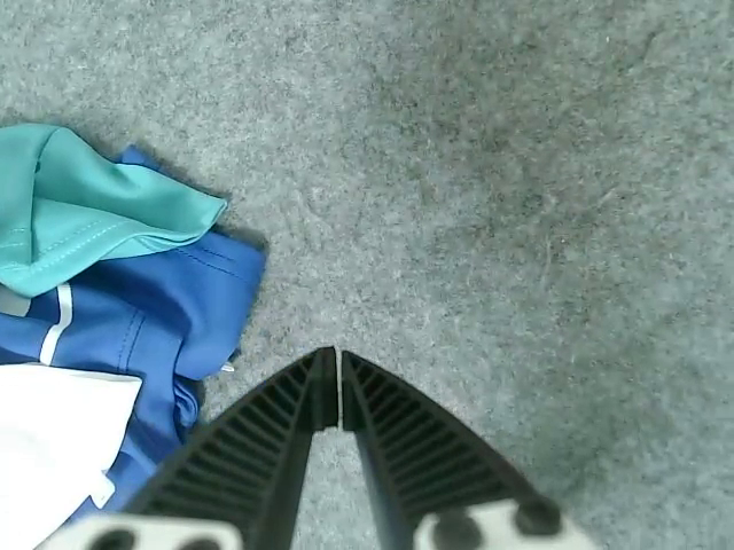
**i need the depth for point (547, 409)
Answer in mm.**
~255 millimetres.

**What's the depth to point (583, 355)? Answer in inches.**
~9.9 inches.

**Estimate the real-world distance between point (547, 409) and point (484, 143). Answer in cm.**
~13.3 centimetres.

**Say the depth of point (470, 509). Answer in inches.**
~3.1 inches.

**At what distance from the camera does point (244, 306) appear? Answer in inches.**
~9.9 inches.

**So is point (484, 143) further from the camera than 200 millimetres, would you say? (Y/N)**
Y.

